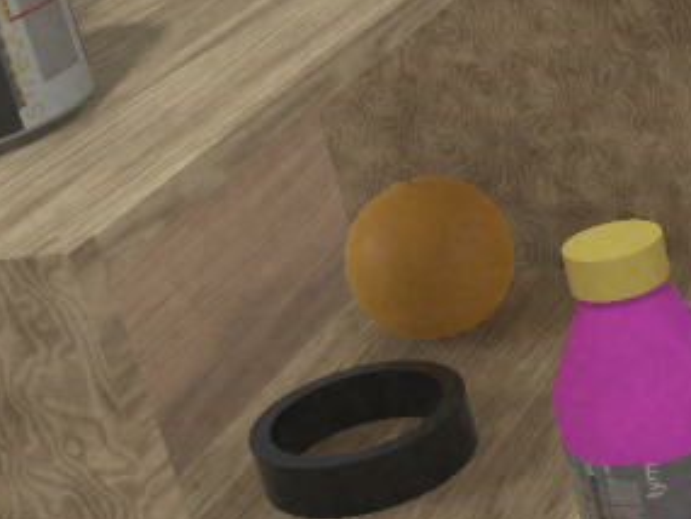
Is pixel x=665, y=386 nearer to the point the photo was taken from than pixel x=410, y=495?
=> yes
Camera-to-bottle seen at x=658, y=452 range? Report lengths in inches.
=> 20.1
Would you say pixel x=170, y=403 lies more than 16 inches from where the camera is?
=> yes
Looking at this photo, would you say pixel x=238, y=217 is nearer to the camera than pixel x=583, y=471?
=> no
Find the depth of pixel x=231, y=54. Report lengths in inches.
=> 19.5
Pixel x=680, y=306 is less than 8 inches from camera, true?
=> no
